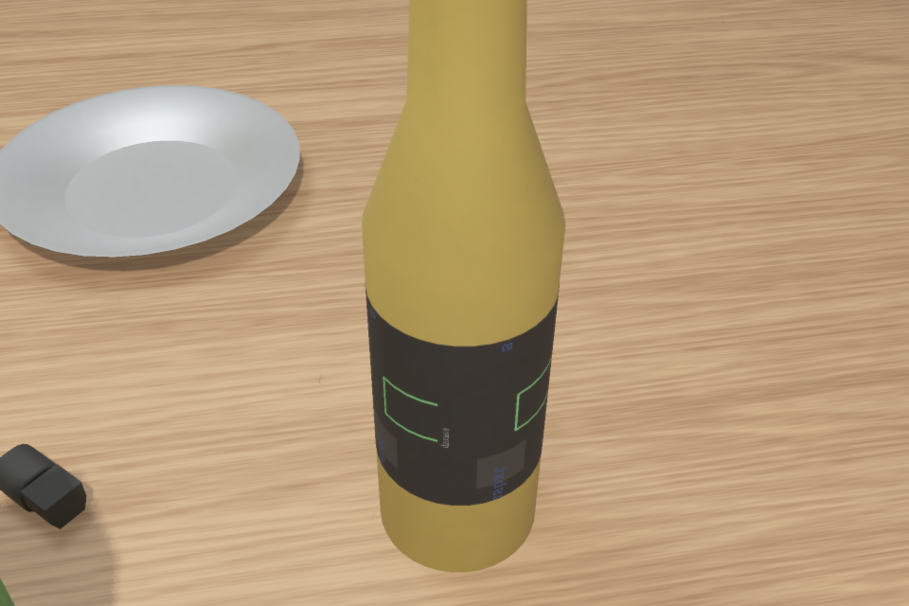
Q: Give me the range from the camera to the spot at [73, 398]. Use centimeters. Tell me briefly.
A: 42 centimeters.
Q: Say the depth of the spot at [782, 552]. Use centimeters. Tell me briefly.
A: Maybe 37 centimeters.
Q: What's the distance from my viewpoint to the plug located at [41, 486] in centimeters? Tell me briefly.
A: 37 centimeters, roughly.
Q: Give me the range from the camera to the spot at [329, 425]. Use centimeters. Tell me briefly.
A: It's about 41 centimeters away.
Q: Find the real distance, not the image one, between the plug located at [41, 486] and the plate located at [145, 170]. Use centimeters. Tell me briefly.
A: About 23 centimeters.
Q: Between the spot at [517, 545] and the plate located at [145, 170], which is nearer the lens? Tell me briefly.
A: Going with the spot at [517, 545].
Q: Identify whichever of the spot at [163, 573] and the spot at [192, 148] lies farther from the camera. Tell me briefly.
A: The spot at [192, 148] is more distant.
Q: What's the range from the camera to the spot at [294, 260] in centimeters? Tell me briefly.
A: Roughly 49 centimeters from the viewpoint.
